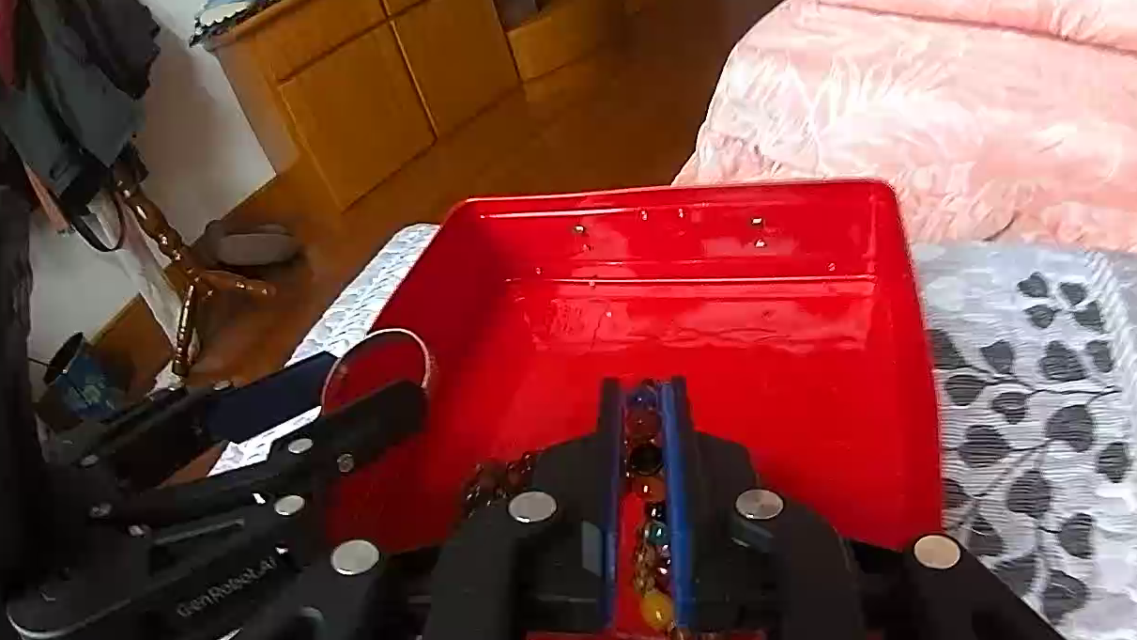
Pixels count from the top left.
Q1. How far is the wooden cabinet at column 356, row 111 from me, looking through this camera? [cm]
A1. 142.5

